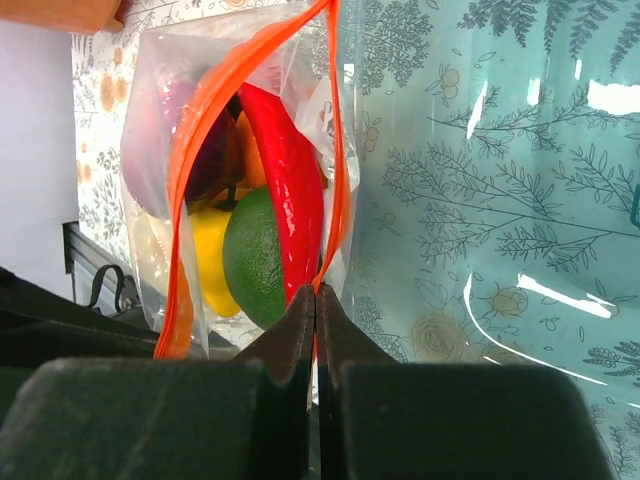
Which has the larger depth value, point x=594, y=375 or point x=127, y=30?
Point x=127, y=30
So how far is point x=260, y=219 from point x=529, y=317? Roughly is fine.
16 cm
I'm trying to figure out how much farther back point x=131, y=301 is than point x=247, y=209. Any idea? Roughly is fine.
32 cm
Find which of point x=109, y=181 and point x=260, y=219 lies farther from the camera.
Point x=109, y=181
How far is point x=529, y=317 from where the picture was taken? Roughly is fine.
22 cm
